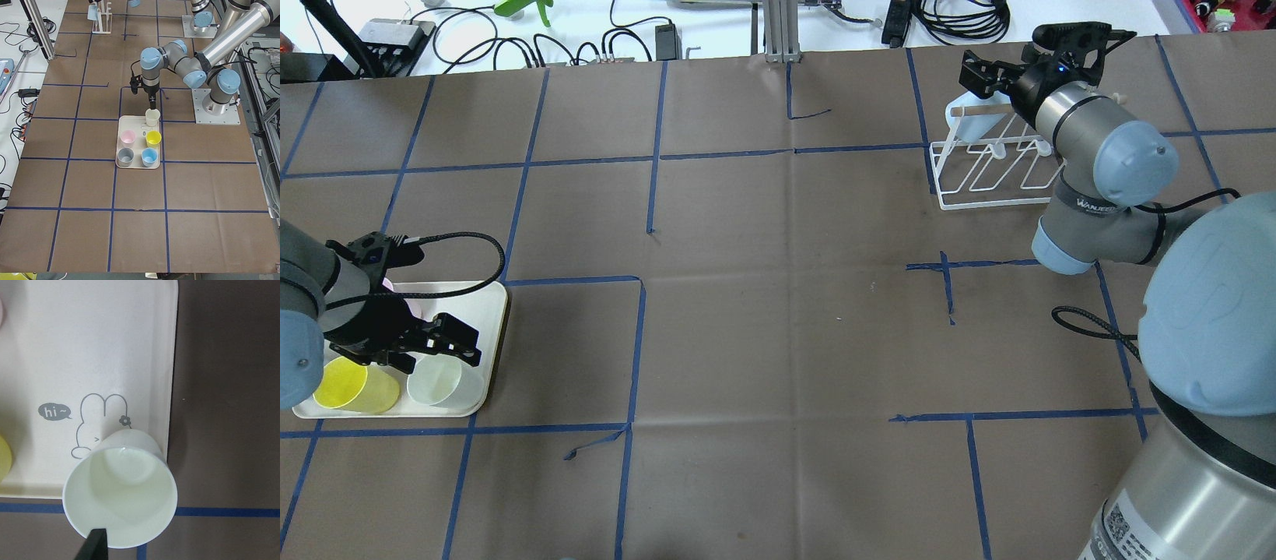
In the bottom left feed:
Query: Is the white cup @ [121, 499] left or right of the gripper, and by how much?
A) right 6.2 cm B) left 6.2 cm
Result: B) left 6.2 cm
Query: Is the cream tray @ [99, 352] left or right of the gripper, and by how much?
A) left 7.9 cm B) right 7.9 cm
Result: A) left 7.9 cm
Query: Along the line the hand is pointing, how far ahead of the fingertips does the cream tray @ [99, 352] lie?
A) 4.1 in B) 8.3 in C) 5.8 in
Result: A) 4.1 in
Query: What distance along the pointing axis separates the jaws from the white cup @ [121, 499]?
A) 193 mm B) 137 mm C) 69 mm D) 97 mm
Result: D) 97 mm
